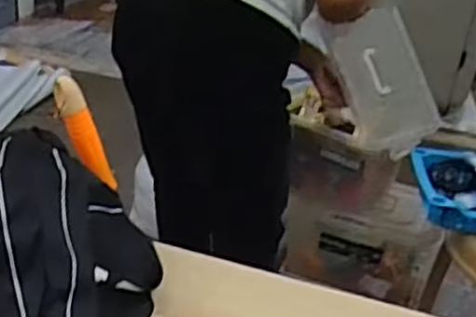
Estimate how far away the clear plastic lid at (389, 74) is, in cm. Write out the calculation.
Opposite edges: (362, 17), (402, 157)
Actual size ≈ 30.9 cm
Apparent size = √((402 - 362)² + (157 - 17)²) = 146 px
Focal length ≈ 720 px
Distance = focal length · actual size / apparent size = 720 · 30.9 / 146 = 152.4 cm
